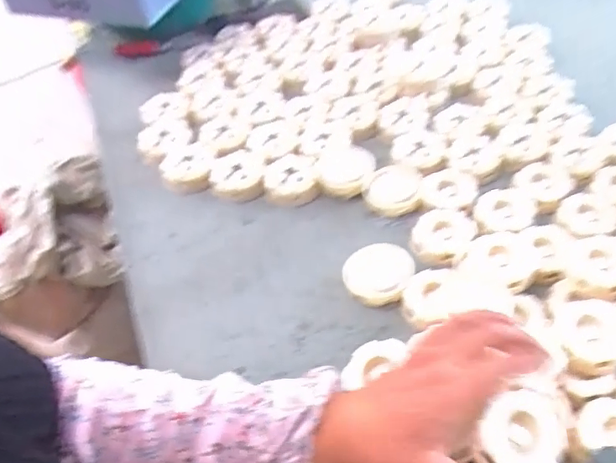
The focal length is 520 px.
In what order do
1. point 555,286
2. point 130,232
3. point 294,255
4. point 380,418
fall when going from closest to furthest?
1. point 380,418
2. point 555,286
3. point 294,255
4. point 130,232

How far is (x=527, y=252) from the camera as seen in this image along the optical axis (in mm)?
490

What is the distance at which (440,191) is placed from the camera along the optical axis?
56.2 centimetres

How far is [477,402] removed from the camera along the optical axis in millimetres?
319

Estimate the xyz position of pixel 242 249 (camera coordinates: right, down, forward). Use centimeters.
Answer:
(-6.7, 2.0, 56.3)

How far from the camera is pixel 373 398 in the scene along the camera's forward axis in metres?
0.33

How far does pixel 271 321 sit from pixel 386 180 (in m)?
0.20

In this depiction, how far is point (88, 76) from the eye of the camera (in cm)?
92.3

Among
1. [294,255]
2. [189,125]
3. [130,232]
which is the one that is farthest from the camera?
[189,125]

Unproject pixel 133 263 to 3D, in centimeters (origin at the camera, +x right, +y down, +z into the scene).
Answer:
(-18.0, 3.6, 57.3)

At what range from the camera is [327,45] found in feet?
2.46

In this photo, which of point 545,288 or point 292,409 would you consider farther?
point 545,288

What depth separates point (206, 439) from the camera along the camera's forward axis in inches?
13.30

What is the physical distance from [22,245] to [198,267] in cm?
27.0

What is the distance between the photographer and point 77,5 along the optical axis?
757 millimetres

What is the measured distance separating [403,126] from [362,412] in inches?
15.85

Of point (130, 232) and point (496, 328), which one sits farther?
point (130, 232)

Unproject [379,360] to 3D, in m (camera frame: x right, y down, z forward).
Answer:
(0.060, 0.107, 0.418)

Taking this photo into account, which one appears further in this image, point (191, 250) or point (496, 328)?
point (191, 250)

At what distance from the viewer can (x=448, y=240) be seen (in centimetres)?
51.5

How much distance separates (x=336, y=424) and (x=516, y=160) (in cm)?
39.4

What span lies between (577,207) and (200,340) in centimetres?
40.8

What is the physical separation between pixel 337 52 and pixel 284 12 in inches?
6.91
